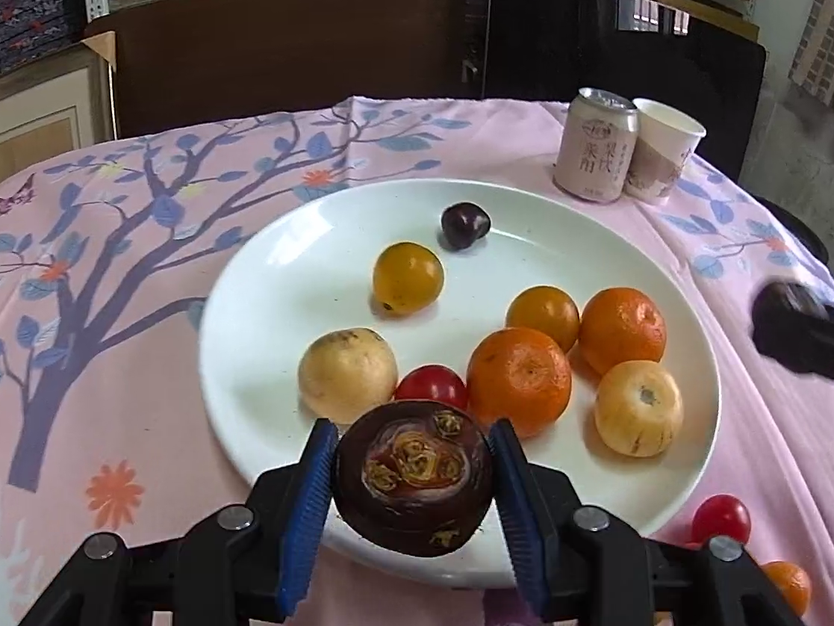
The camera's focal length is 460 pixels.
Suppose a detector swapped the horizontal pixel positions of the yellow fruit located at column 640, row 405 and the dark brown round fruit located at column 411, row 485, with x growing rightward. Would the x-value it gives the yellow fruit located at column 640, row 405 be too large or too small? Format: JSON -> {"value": "too small"}
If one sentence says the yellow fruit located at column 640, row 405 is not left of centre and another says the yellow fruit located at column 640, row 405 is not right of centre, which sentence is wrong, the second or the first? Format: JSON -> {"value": "the second"}
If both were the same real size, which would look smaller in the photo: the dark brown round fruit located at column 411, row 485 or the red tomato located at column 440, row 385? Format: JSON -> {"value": "the red tomato"}
